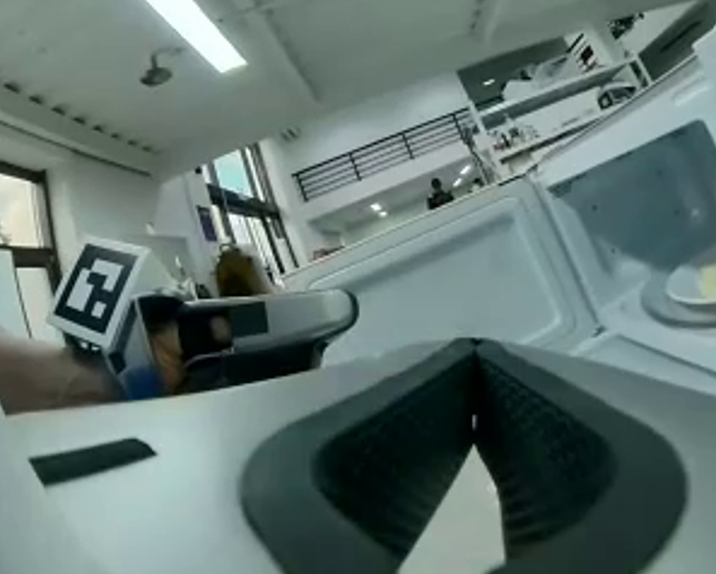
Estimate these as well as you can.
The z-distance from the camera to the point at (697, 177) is 361 mm.
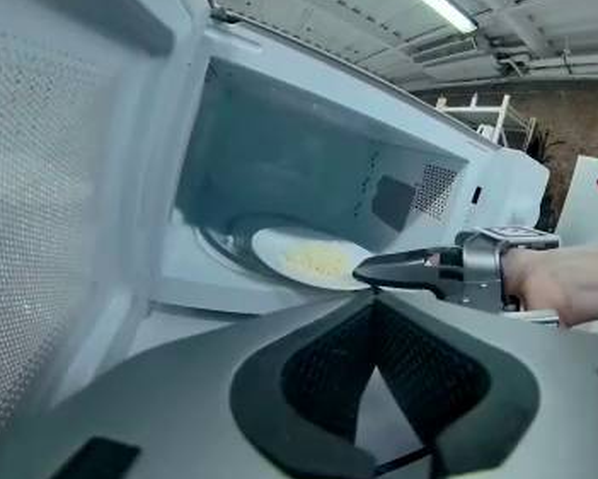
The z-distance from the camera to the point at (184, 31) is 107 mm.
